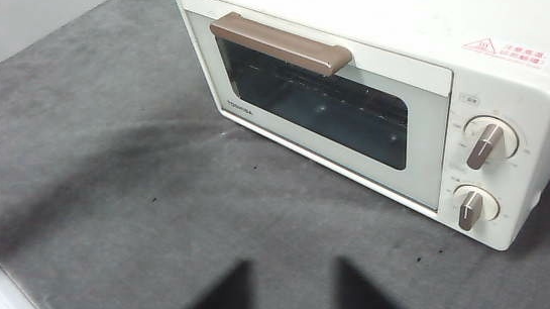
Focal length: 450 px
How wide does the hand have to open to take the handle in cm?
roughly 2.3 cm
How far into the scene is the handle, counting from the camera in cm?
roughly 34.3 cm
